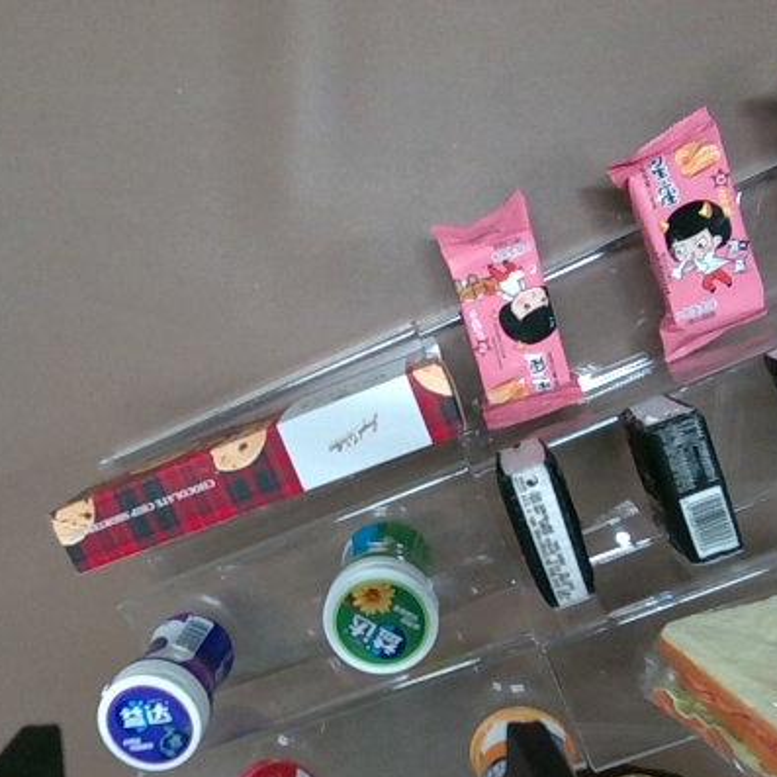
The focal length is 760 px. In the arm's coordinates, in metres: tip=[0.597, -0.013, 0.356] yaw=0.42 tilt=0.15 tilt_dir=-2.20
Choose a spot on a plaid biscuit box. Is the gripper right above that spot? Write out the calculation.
Plaid biscuit box: at (261, 464)
Going straight down, the gripper lands at: (396, 441)
Gap right in the image ≈ -0.066 m
Gap up in the image ≈ 0.006 m, after correcting for the viewing angle (in raw pixels, the point is below the landing spot)
Image right, in the arm's axes = (cos(yaw), sin(yaw)) = (cos(0.42), sin(0.42)) = (0.913, 0.408)
Image up, in the arm's axes = (-sin(yaw), cos(yaw)) = (-0.408, 0.913)
Move = gap right × image right + gap up × image up = -0.066 × (0.913, 0.408) + 0.006 × (-0.408, 0.913) = (-0.063, -0.021) m
New position = tip + move = (0.597, -0.013) + (-0.063, -0.021) = (0.534, -0.034) m
Length of the move = √((-0.063)² + (-0.021)²) = 0.066 m
Lined up (within 0.02 m)? 0.066 ≥ 0.02, so no
